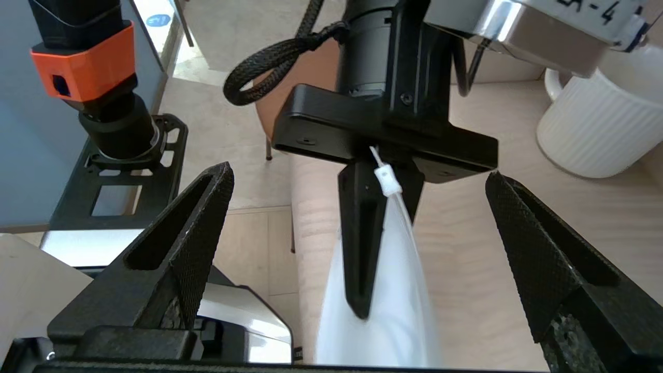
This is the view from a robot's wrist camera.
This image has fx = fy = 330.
Prompt: From where this photo was taken, how far away is the white zip slider at (386,179)? Answer in meters.
Response: About 0.139 m

Prompt: Give the depth of point (313,262) relative to the camera. Answer in meters.
Response: About 0.281 m

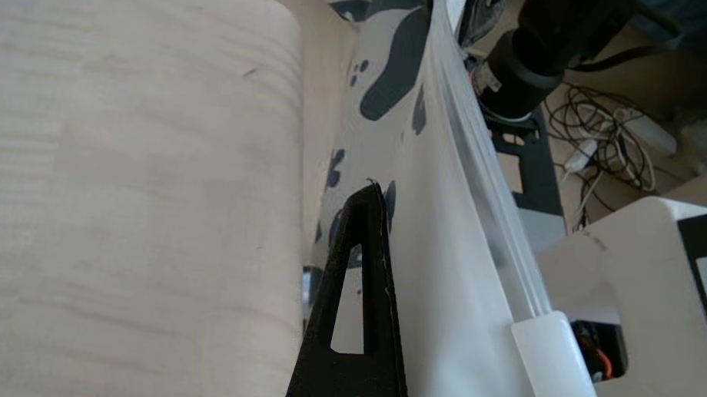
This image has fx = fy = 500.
Prompt: From where this photo was taken, how far away is point (634,336)? Answer in meters.
Response: About 0.292 m

Prompt: Give the depth of point (666,330) relative to the camera. Answer in meters.
Response: About 0.274 m

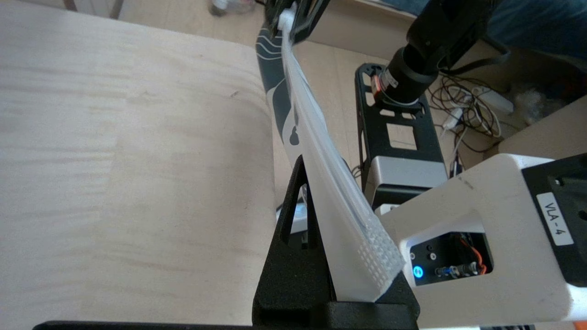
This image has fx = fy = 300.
Prompt: From where this photo was taken, how far away is point (572,248)? Answer in meters.
Response: About 0.210 m

Prompt: Give the depth of point (25,112) relative to the camera. Answer in meters.
Response: About 0.220 m

